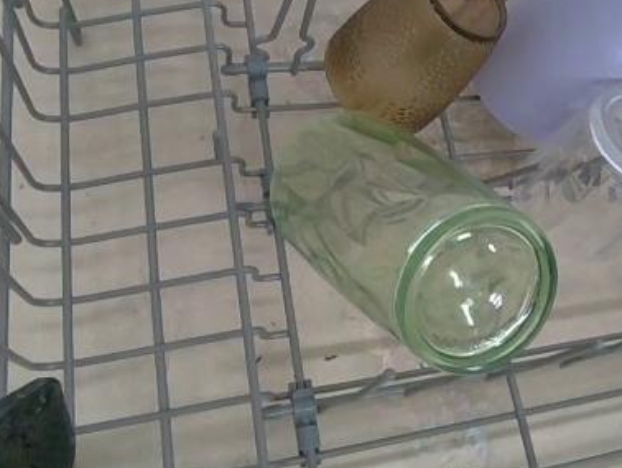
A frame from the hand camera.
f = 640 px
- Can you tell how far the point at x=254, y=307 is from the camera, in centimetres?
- ~36 cm
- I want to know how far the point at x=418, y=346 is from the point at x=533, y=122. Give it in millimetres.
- ~195 mm
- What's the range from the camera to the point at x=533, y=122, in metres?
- ~0.35 m
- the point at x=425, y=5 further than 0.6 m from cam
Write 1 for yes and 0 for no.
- 0
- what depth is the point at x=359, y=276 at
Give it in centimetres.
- ~24 cm
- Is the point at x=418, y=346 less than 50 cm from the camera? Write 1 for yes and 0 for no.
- 1
